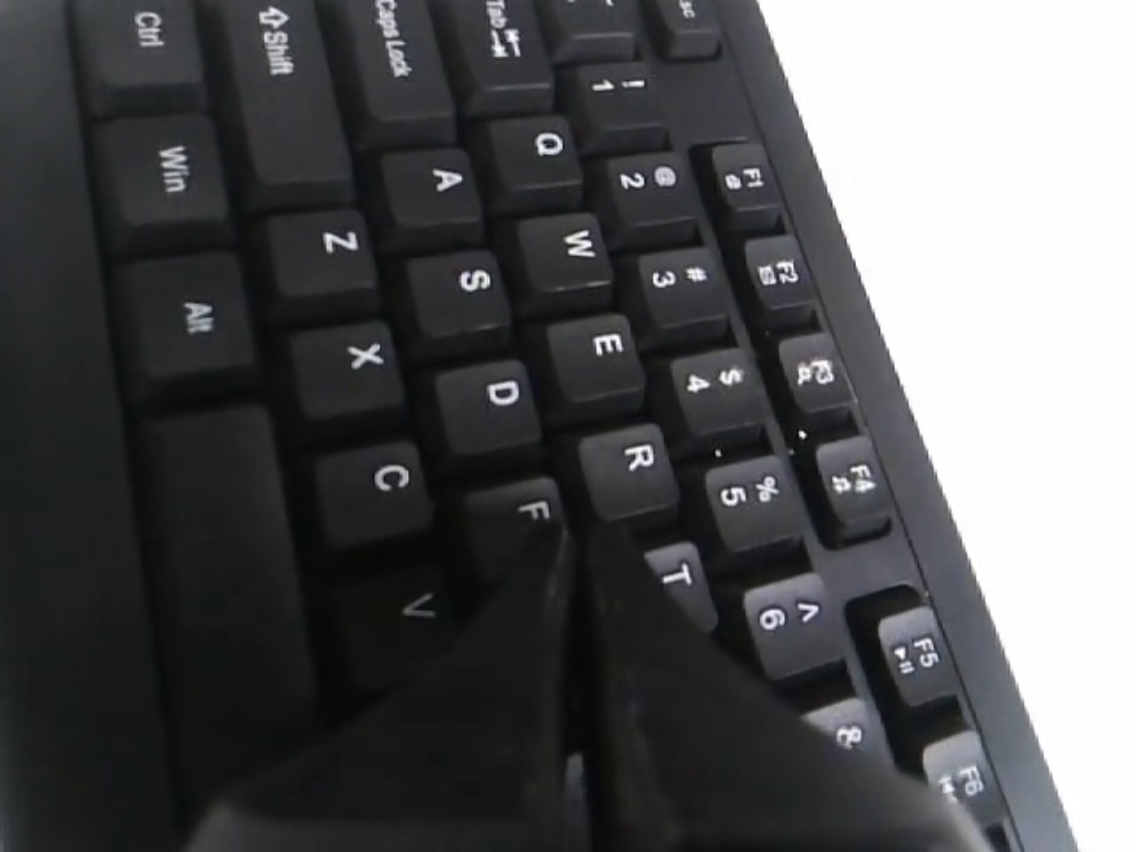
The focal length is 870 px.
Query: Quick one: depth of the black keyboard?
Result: ~13.2 centimetres
